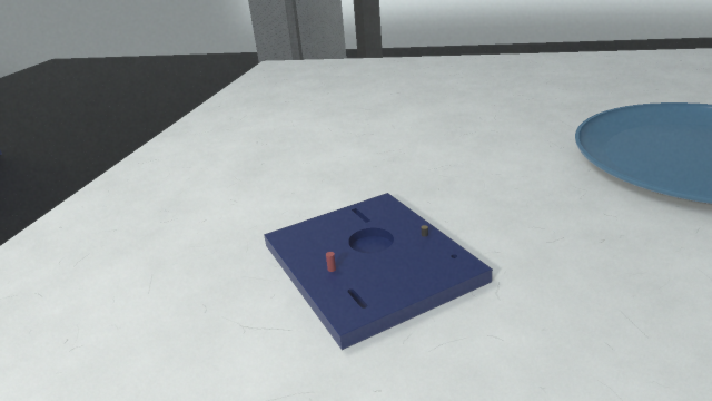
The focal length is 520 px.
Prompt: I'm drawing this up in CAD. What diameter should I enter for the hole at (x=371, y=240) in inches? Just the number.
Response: 1.4

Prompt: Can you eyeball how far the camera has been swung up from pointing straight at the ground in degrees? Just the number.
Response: 61

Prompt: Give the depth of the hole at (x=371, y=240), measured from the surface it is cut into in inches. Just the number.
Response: 0.3

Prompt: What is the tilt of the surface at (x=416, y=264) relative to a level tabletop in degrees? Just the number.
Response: 0

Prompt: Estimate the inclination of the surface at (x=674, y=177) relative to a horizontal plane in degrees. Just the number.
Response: 0

